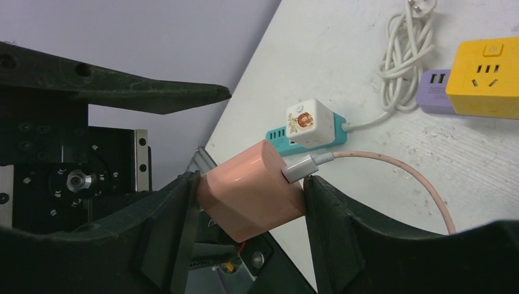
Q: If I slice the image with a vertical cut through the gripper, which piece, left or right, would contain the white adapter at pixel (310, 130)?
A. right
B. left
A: A
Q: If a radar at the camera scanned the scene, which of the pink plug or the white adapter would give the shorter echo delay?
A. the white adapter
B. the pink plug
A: B
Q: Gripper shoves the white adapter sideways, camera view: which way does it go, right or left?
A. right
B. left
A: A
